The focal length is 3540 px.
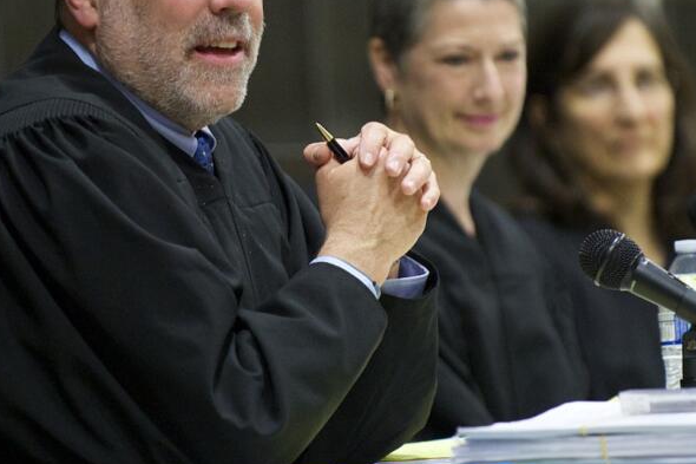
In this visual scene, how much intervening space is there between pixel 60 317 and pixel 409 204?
56 cm

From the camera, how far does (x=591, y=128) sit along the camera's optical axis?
25.4 ft

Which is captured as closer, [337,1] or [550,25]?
[550,25]

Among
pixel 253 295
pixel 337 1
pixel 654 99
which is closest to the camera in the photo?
pixel 253 295

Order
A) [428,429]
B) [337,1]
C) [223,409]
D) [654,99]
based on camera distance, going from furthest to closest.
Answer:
1. [337,1]
2. [654,99]
3. [428,429]
4. [223,409]

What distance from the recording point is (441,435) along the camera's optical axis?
6138mm

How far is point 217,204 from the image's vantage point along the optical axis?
15.8ft

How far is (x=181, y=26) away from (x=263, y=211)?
0.36m

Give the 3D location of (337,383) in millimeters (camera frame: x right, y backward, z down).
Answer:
(-12, -4160, 177)

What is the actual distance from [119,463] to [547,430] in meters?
0.65

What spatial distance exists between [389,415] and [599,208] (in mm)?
3208

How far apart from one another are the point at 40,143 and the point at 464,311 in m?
2.24

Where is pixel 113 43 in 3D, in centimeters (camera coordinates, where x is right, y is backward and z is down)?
(-32, -482, -26)

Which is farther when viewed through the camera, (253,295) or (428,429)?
(428,429)

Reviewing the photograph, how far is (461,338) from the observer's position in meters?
6.51

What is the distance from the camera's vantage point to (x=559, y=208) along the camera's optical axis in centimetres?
765

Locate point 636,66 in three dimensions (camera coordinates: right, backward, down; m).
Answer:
(0.64, -7.83, -0.37)

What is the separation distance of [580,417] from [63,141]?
0.81 m

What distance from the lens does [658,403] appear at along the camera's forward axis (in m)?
3.75

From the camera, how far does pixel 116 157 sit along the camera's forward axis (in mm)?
4356

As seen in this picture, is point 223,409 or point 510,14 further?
point 510,14

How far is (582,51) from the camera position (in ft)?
25.7

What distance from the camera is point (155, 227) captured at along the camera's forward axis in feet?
14.2
